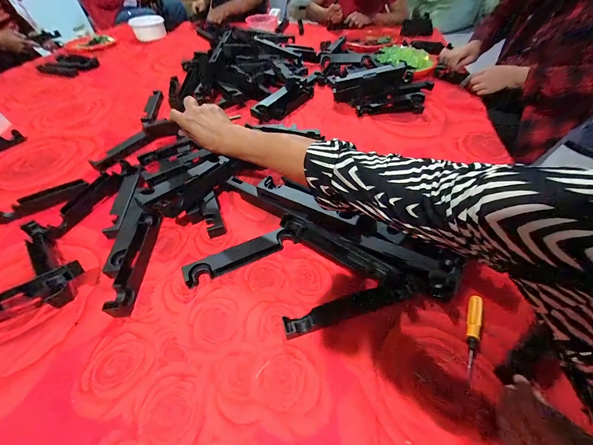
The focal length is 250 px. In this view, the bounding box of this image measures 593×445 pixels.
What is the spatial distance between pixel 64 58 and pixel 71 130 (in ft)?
2.52

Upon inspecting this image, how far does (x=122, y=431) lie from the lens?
27.2cm

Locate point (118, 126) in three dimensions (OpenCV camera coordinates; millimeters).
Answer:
(-514, -275, 729)

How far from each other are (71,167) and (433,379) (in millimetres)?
861

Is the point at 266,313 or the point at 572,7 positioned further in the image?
the point at 572,7

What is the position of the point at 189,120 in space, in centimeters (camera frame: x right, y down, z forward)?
(-17.3, -16.4, 40.8)

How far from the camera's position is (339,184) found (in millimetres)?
298

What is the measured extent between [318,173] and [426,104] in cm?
69.0

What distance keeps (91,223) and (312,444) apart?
1.702 feet

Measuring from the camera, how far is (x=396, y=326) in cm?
35.7

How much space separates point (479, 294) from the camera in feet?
1.23

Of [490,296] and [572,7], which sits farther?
[572,7]

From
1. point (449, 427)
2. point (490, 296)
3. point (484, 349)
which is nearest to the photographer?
point (449, 427)

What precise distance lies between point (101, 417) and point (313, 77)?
1.01 meters

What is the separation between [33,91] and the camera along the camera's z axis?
956 millimetres

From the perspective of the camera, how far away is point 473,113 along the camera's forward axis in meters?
0.76

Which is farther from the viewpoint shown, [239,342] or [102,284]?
[102,284]

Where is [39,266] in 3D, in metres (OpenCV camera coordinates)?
(-0.423, 0.073, 0.416)

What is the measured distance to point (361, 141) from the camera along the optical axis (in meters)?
0.72

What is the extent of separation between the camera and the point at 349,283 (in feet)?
1.28

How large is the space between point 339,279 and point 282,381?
0.16 metres

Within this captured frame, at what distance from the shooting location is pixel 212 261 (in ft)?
1.33

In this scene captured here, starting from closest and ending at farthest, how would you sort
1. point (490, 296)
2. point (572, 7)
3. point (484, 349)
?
1. point (484, 349)
2. point (490, 296)
3. point (572, 7)
